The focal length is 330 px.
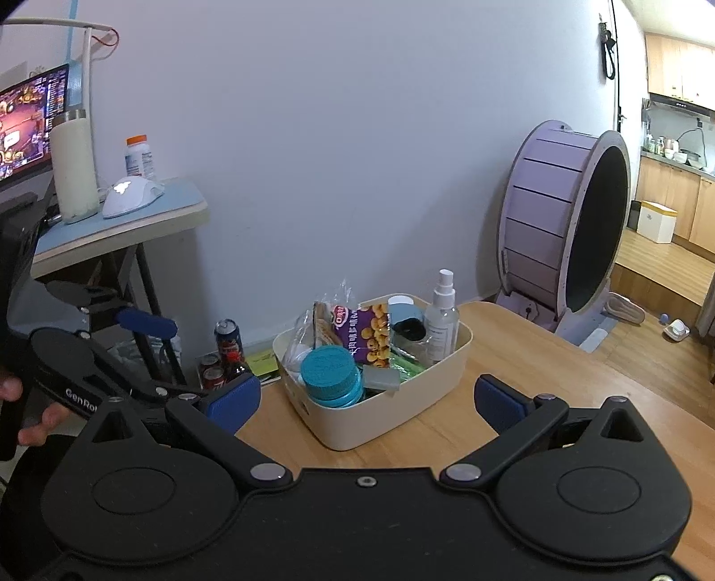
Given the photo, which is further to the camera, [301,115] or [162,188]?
[301,115]

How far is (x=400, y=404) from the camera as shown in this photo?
0.301m

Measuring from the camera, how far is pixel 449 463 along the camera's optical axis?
0.284 meters

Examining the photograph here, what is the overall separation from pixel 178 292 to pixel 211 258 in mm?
126

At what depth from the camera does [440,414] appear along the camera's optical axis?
341mm

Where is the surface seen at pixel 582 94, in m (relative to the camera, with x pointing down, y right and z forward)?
(-1.108, 1.184, 1.294)

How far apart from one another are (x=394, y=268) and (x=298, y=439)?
831 millimetres

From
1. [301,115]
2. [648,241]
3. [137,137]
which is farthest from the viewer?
[648,241]

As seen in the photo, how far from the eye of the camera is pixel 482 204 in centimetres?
119.1

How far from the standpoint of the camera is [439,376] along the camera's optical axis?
0.324 m

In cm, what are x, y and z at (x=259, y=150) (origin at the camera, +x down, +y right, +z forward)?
(-34.7, -25.2, 71.3)

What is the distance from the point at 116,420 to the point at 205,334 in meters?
0.853

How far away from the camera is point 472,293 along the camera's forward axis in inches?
54.64

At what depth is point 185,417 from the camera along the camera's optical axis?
0.244 feet

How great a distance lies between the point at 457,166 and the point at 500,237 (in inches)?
11.50

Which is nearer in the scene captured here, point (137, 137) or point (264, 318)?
point (137, 137)

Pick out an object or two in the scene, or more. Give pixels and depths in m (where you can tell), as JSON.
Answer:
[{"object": "purple snack packet", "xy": [368, 332], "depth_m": 0.298}, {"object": "clear spray bottle", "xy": [441, 319]}]

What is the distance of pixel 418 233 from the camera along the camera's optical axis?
1082mm
